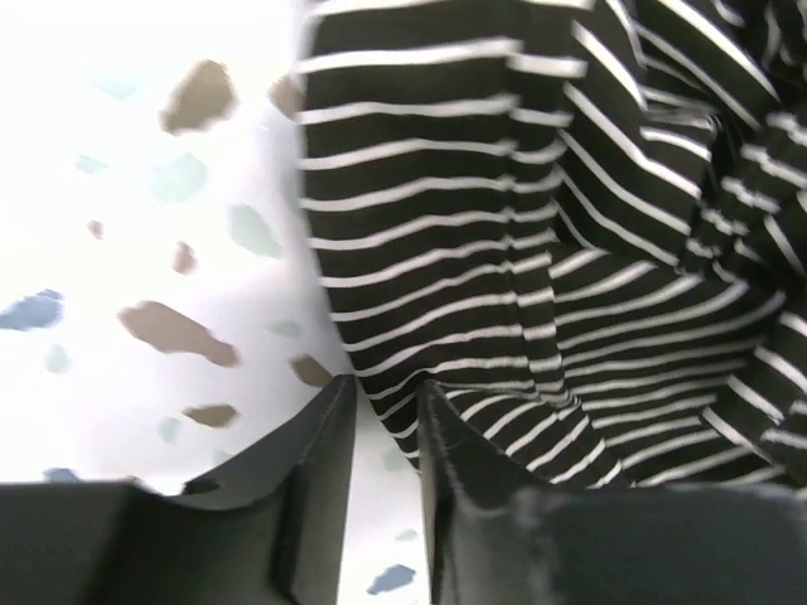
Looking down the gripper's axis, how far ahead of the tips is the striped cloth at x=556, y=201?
about 3 centimeters
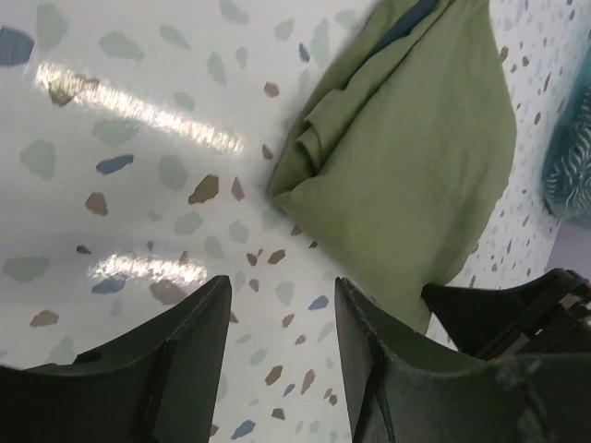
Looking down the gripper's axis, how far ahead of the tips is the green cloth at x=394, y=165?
about 13 centimeters
